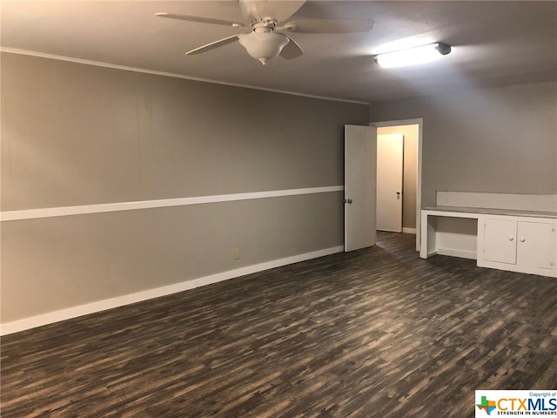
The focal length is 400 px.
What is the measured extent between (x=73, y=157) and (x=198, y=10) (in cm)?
207

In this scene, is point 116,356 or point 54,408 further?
point 116,356

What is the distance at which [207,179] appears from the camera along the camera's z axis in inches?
193

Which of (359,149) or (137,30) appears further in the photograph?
(359,149)

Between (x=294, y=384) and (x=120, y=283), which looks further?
(x=120, y=283)

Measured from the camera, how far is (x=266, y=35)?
91.4 inches

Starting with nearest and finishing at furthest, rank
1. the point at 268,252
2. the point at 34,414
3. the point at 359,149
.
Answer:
the point at 34,414 < the point at 268,252 < the point at 359,149

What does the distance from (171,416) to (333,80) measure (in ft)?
13.1

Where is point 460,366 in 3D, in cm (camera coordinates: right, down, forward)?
(131, 113, 290)

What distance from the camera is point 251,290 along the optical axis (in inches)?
185

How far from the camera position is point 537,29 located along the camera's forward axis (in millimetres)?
3074

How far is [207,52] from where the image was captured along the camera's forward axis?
11.8 feet

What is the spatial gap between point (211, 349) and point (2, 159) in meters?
2.42

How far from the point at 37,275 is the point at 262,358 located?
2242 millimetres

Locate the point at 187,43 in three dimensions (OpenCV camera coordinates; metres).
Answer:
(-0.74, -1.36, 3.31)

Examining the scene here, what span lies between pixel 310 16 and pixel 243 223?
3060mm

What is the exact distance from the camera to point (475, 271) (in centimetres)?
536

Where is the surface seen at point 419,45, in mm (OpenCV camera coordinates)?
(1221, -1409, 3490)

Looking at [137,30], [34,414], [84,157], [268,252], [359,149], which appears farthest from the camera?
[359,149]

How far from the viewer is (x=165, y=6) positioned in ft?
8.30

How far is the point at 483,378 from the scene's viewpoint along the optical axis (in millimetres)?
2730

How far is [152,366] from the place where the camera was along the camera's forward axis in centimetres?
300

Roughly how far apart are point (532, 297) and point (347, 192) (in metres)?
3.03
